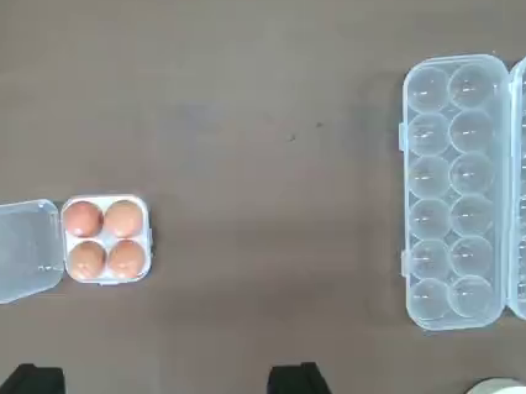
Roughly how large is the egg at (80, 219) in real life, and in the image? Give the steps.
Actual span ≈ 4.0 cm
Edges: (64, 219), (101, 219)
Span in the image = 101 − 64 = 37 px
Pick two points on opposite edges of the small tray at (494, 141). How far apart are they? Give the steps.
Actual span ≈ 29.0 cm
Edges: (495, 58), (495, 319)
Span in the image = 319 − 58 = 261 px
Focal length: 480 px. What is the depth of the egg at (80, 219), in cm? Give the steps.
Distance = focal length × actual span ÷ span in the image = 480 × 4.0 ÷ 37 = 51.9 cm
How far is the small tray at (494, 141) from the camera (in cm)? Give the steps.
Distance = focal length × actual span ÷ span in the image = 480 × 29.0 ÷ 261 = 53.3 cm
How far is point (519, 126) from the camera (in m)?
0.51
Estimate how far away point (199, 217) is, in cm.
58.0
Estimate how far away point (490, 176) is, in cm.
53.8
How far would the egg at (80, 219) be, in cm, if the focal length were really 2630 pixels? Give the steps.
Distance = focal length × actual span ÷ span in the image = 2630 × 4.0 ÷ 37 = 284.3 cm
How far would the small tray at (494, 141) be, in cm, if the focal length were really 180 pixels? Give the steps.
Distance = focal length × actual span ÷ span in the image = 180 × 29.0 ÷ 261 = 20.0 cm
